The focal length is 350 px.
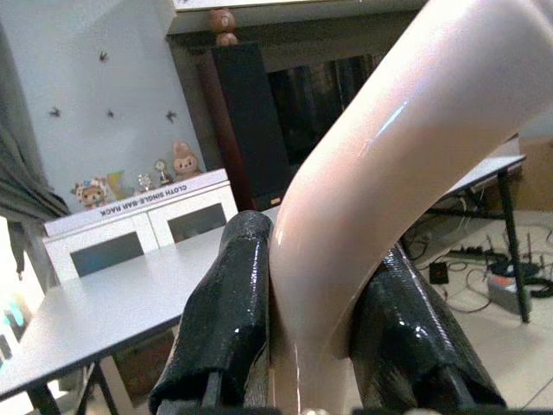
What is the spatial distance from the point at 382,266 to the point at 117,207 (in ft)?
3.800

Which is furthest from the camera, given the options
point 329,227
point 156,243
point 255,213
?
point 156,243

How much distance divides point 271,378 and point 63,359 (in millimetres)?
727

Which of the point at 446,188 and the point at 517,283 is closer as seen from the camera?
the point at 446,188

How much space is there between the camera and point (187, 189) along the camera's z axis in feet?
3.966

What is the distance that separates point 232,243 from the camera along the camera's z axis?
2.87 inches

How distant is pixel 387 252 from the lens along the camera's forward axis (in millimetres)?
65

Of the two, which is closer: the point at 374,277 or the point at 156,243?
the point at 374,277

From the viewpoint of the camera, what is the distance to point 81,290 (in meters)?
0.953

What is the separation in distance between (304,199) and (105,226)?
1161mm

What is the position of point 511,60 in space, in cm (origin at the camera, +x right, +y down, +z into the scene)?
(4.3, -2.6, 6.3)

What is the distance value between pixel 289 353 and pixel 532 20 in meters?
0.076

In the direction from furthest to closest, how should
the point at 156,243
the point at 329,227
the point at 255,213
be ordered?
1. the point at 156,243
2. the point at 255,213
3. the point at 329,227

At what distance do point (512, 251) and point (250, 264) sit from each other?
1.349 metres

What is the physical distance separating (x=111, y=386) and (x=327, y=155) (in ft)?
4.293

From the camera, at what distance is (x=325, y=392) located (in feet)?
0.251

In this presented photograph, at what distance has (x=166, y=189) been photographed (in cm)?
117.6

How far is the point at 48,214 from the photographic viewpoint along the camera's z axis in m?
1.247

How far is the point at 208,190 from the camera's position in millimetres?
1243

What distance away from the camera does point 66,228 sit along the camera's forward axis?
1051 mm

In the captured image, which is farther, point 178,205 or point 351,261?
point 178,205

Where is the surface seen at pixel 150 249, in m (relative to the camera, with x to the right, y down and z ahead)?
(-0.407, 0.152, 1.155)

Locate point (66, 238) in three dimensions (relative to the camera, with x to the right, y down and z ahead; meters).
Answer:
(-0.624, 0.105, 1.054)
